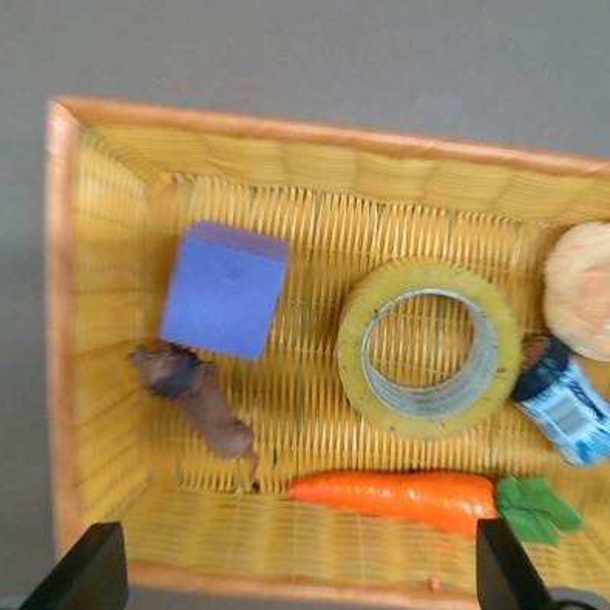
Input: Could you tell me whether the purple cube would fit into a gap 4 centimeters wide? Reply YES or NO.
Output: NO
Input: Give me the depth of the yellowish translucent tape.
Output: 41.1 centimeters
Input: What's the depth of the blue-and-white cylinder in this frame?
Output: 37.6 centimeters
